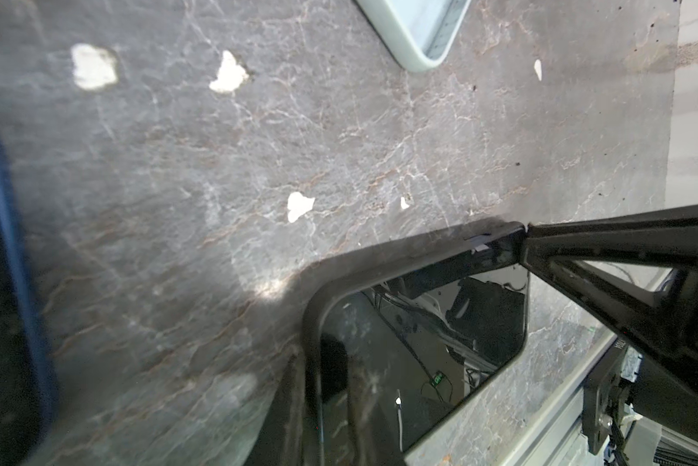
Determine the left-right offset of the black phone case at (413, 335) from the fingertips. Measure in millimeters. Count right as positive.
35
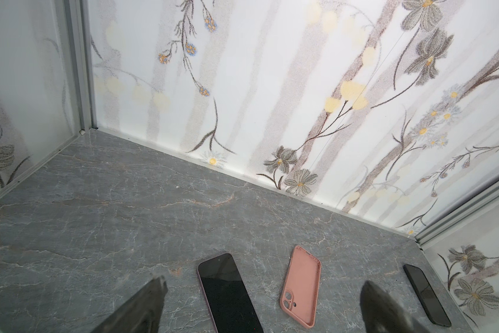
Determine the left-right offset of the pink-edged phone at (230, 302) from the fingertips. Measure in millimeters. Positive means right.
-50
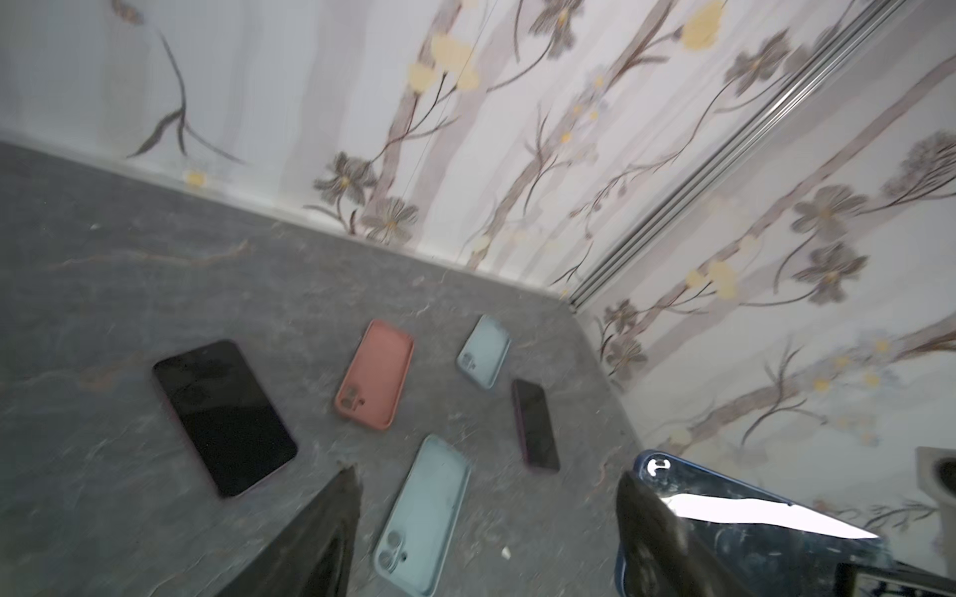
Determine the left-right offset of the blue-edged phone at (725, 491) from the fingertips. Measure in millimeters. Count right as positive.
128
